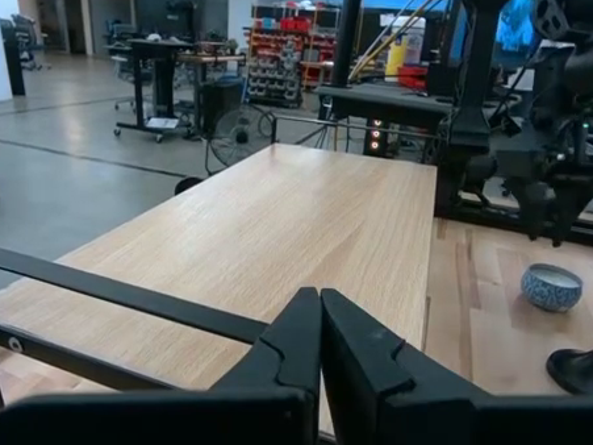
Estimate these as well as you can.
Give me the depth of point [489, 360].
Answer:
About 16.4 in from the camera.
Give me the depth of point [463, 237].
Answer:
About 26.4 in from the camera.
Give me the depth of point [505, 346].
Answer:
About 17.2 in from the camera.
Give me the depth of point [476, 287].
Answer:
About 21.2 in from the camera.
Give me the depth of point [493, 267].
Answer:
About 23.1 in from the camera.
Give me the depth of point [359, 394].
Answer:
About 2.8 in from the camera.
